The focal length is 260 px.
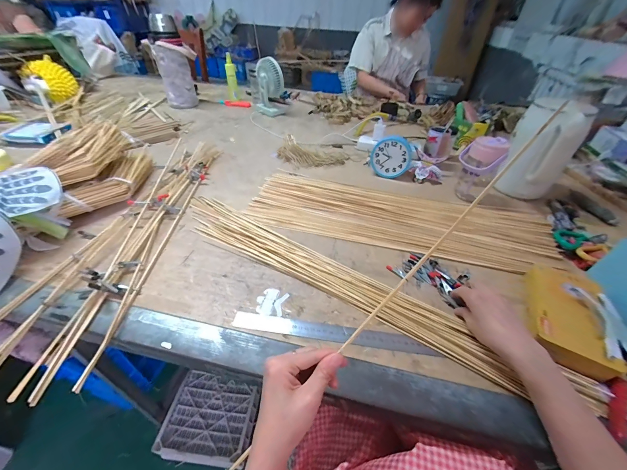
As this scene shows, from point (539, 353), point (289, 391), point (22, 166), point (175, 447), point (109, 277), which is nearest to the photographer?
point (289, 391)

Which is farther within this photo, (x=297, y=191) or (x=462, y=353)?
(x=297, y=191)

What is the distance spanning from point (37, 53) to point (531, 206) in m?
2.05

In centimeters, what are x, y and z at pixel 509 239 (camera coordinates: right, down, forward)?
(45.3, 1.0, 60.8)

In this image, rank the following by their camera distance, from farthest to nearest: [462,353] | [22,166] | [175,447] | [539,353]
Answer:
[175,447], [22,166], [462,353], [539,353]

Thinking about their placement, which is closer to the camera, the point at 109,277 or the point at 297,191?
the point at 109,277

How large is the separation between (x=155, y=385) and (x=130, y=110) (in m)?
1.14

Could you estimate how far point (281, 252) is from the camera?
21.63 inches

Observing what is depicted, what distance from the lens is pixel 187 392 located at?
0.87 meters

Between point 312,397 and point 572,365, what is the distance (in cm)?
40.2

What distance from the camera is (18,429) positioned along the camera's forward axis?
807 millimetres

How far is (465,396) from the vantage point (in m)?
0.36

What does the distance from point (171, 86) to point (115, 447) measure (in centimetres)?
140.1

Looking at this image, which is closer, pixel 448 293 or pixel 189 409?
pixel 448 293

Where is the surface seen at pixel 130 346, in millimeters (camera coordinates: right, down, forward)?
(-282, 173, 406)

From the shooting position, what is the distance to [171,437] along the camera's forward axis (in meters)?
0.80

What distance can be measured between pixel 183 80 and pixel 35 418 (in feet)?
4.50

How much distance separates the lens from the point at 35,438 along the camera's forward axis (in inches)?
32.64

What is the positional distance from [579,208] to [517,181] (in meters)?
0.18

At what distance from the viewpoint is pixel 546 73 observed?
172.2 centimetres

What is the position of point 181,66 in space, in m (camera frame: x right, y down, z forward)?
(-0.581, -0.740, 1.158)

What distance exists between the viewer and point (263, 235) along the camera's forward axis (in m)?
0.59

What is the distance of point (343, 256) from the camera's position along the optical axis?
55.8cm
